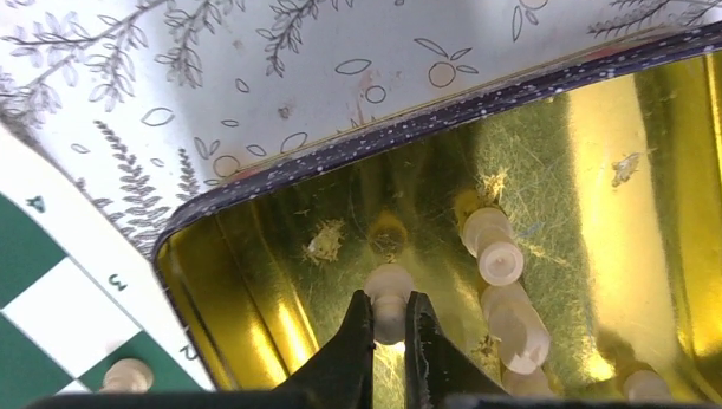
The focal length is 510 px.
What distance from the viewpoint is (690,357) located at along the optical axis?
186 millimetres

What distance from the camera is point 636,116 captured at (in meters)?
0.162

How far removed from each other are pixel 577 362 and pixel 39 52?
8.47 inches

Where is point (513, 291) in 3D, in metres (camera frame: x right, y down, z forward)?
(0.054, 0.030, 0.174)

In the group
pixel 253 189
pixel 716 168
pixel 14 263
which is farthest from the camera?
pixel 14 263

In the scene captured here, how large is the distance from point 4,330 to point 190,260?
10.7 centimetres

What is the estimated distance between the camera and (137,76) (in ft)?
0.564

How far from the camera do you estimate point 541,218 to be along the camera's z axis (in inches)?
6.83

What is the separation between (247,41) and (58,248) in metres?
0.100

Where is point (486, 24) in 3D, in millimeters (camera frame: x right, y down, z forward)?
(40, -57, 162)

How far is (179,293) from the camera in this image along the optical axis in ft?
0.438

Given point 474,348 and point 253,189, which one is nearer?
point 253,189

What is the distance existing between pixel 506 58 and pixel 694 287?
10.9 cm

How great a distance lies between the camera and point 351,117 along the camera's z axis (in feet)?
0.564

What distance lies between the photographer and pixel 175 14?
0.547ft

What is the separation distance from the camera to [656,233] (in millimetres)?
173

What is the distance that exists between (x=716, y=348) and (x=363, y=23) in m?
0.178

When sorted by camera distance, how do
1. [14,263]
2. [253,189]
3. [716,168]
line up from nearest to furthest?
[253,189]
[716,168]
[14,263]

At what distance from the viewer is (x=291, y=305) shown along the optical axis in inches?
7.34

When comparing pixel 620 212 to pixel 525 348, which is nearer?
pixel 525 348

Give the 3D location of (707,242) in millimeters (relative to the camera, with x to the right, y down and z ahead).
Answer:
(124, 13, 172)

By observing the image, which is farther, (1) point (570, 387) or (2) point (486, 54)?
(1) point (570, 387)

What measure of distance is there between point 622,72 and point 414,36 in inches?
2.76
